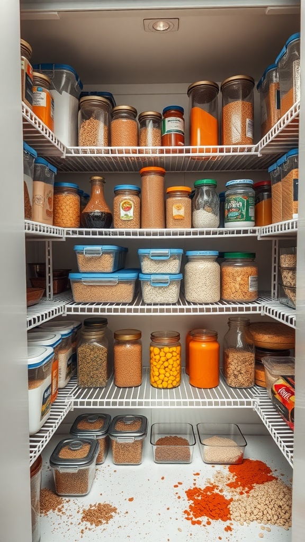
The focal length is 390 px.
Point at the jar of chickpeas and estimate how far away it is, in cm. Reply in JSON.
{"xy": [166, 359], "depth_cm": 114.3}
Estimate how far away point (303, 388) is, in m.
0.748
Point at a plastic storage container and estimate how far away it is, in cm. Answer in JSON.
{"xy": [39, 385], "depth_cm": 85.3}
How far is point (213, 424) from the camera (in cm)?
126.9
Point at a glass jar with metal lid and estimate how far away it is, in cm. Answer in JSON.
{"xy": [238, 110], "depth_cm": 107.1}
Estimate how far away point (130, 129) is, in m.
1.097
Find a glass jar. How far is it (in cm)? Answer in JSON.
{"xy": [239, 354], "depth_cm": 113.5}
